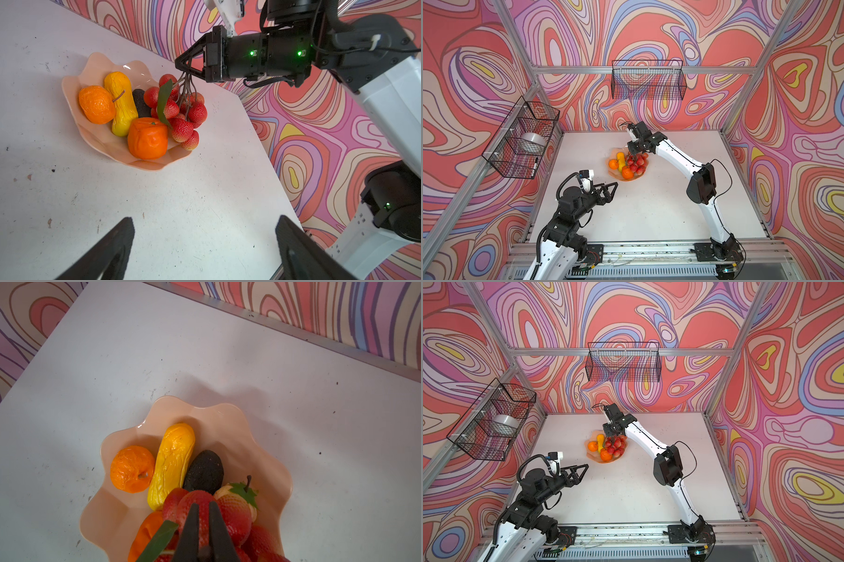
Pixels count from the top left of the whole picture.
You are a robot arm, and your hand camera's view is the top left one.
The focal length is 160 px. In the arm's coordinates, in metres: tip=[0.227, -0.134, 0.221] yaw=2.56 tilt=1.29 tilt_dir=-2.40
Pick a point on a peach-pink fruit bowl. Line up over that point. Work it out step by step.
Peach-pink fruit bowl: at (98, 65)
Where the gripper would land: (99, 263)
Error right in the image ~ -0.127 m
Error up in the image ~ 0.277 m
Image right, in the arm's axes = (cos(yaw), sin(yaw)) = (cos(2.56), sin(2.56)) = (-0.836, 0.549)
Image up, in the arm's axes = (-sin(yaw), cos(yaw)) = (-0.549, -0.836)
Move = error right * image right + error up * image up = -0.127 * (-0.836, 0.549) + 0.277 * (-0.549, -0.836) = (-0.046, -0.301) m
New position = tip + move = (0.227, -0.134) + (-0.046, -0.301) = (0.181, -0.435) m
Length of the move = sqrt((-0.046)**2 + (-0.301)**2) = 0.304 m
Lined up before moving (within 0.02 m)? 0.304 >= 0.02, so no
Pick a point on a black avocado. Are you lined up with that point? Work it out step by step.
Black avocado: at (139, 102)
Where the gripper would land: (99, 263)
Error right in the image ~ -0.035 m (measured in the arm's xy plane; from this camera angle, the point appears right of the landing spot)
Error up in the image ~ 0.255 m
Image right, in the arm's axes = (cos(yaw), sin(yaw)) = (cos(2.56), sin(2.56)) = (-0.836, 0.549)
Image up, in the arm's axes = (-sin(yaw), cos(yaw)) = (-0.549, -0.836)
Move = error right * image right + error up * image up = -0.035 * (-0.836, 0.549) + 0.255 * (-0.549, -0.836) = (-0.111, -0.232) m
New position = tip + move = (0.227, -0.134) + (-0.111, -0.232) = (0.116, -0.366) m
Length of the move = sqrt((-0.111)**2 + (-0.232)**2) = 0.257 m
Lined up (within 0.02 m)? 0.257 >= 0.02, so no
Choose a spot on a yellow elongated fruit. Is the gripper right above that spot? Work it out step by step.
Yellow elongated fruit: at (120, 102)
Where the gripper would land: (99, 263)
Error right in the image ~ -0.067 m (measured in the arm's xy plane; from this camera angle, the point appears right of the landing spot)
Error up in the image ~ 0.219 m
Image right, in the arm's axes = (cos(yaw), sin(yaw)) = (cos(2.56), sin(2.56)) = (-0.836, 0.549)
Image up, in the arm's axes = (-sin(yaw), cos(yaw)) = (-0.549, -0.836)
Move = error right * image right + error up * image up = -0.067 * (-0.836, 0.549) + 0.219 * (-0.549, -0.836) = (-0.064, -0.220) m
New position = tip + move = (0.227, -0.134) + (-0.064, -0.220) = (0.163, -0.354) m
Length of the move = sqrt((-0.064)**2 + (-0.220)**2) = 0.229 m
Lined up (within 0.02 m)? 0.229 >= 0.02, so no
